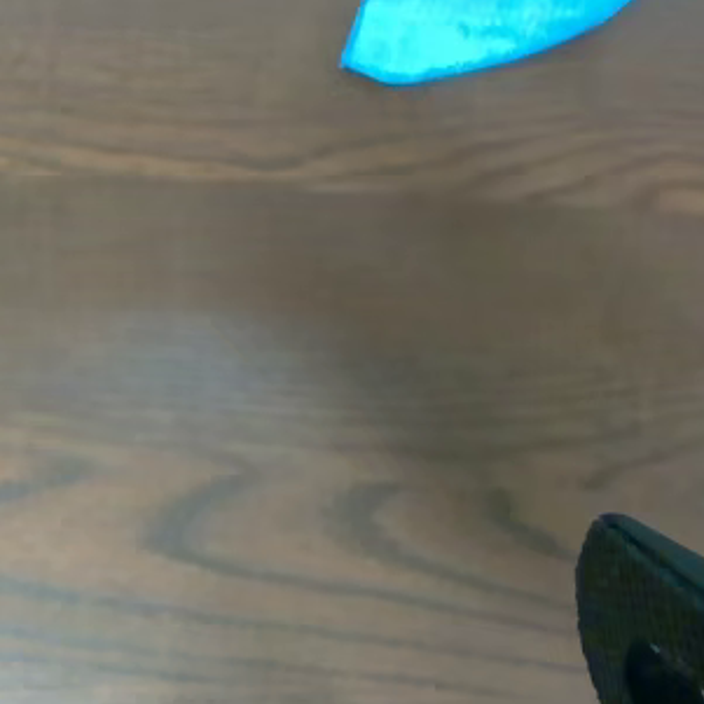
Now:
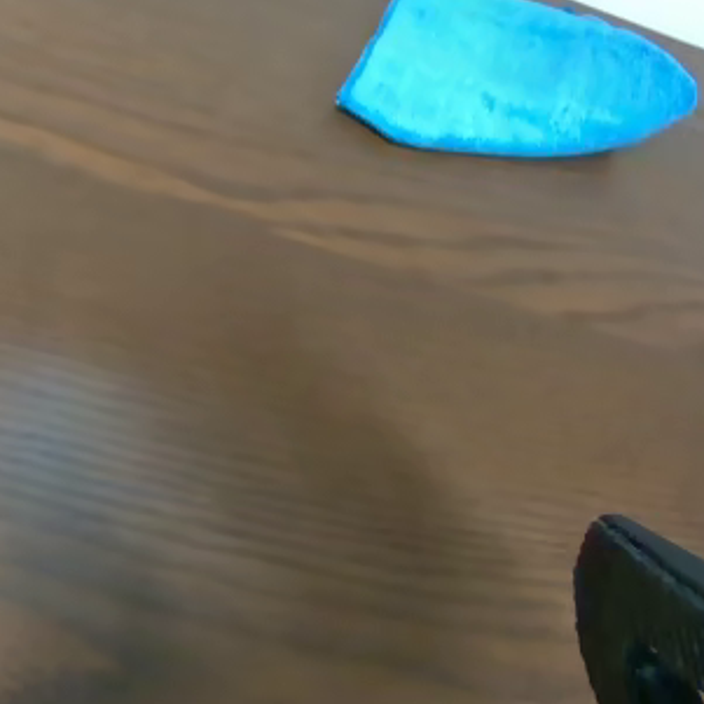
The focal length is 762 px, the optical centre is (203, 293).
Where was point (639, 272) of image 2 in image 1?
[598, 143]
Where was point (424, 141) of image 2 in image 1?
[413, 78]
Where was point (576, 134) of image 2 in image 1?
[542, 34]
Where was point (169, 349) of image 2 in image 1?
[245, 291]
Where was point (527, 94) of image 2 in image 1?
[498, 10]
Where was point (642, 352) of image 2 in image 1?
[591, 213]
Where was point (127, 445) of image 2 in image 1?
[229, 357]
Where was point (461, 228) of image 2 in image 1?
[447, 145]
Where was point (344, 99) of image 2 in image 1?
[346, 62]
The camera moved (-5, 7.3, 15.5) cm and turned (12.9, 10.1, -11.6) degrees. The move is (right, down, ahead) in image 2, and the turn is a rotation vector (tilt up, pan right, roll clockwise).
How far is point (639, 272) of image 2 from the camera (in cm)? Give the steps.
In image 1: (598, 143)
Lens distortion: small
Corrected for the turn = (598, 143) rotated by (-12.9, -10.1, 11.6) degrees = (442, 383)
Parallax in x = 442 − 639 = -197 px
Pixels from centre = 442 − 203 = 239 px
Depth = (focal length × move right − pixels from centre × move ahead) / parallax = (762 × (-5) − 239 × 15.5) / (-197) = (-3810 − 3704.5) / (-197) = -7514.5 / (-197) = 38.1 cm
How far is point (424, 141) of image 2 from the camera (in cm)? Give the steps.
In image 1: (413, 78)
Lens distortion: small
Corrected for the turn = (413, 78) rotated by (-12.9, -10.1, 11.6) degrees = (289, 288)
Parallax in y = 288 − 141 = 147 px
Pixels from centre = 288 − 293 = -5 px
Depth = (focal length × move down − pixels from centre × move ahead) / parallax = (762 × 7.3 − (-5) × 15.5) / 147 = (5562.6 − (-77.5)) / 147 = 5640.1 / 147 = 38.4 cm
